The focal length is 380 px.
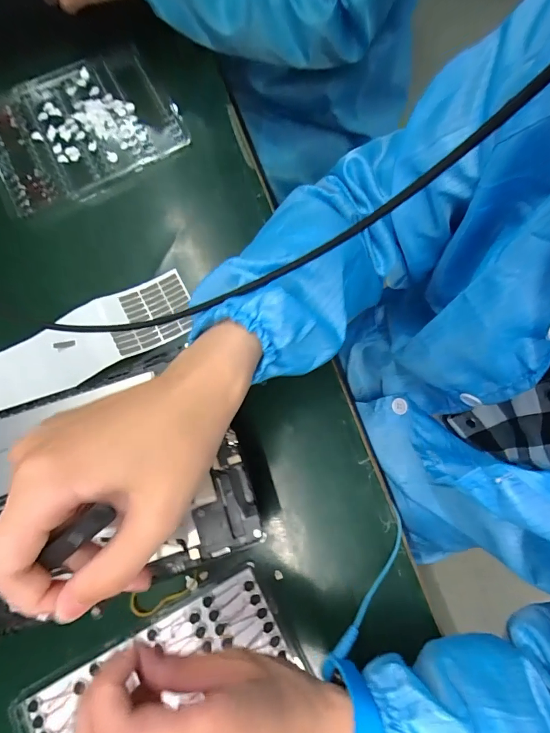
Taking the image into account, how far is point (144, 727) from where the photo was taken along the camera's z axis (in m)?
0.16

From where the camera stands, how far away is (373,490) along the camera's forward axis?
1.098ft

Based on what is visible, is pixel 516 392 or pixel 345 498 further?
pixel 345 498

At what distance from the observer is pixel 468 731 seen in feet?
0.65

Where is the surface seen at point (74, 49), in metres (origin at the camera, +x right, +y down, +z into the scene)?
(-0.253, -0.405, 0.517)

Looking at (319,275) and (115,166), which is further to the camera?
(115,166)

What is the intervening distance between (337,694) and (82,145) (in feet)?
1.86

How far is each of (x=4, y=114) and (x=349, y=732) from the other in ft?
2.19

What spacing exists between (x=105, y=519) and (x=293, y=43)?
0.52 m

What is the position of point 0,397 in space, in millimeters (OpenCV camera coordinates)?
(-258, 30, 380)

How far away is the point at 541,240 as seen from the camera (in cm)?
19.3

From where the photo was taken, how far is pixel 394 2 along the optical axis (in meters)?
0.43

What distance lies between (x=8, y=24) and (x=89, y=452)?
1.964 ft

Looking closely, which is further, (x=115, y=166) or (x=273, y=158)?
(x=273, y=158)

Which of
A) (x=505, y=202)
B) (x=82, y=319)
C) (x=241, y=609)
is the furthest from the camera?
(x=82, y=319)

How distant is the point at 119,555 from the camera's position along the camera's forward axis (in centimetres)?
16.9

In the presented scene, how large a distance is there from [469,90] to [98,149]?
0.40 metres

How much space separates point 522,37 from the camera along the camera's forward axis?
197 mm

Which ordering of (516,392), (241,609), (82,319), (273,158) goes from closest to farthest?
(516,392) → (241,609) → (82,319) → (273,158)

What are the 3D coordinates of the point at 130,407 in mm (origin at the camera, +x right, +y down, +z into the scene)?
(-67, 20, 185)

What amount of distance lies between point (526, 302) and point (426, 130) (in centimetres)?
13.3

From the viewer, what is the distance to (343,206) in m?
0.30

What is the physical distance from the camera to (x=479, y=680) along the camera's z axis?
0.25 m
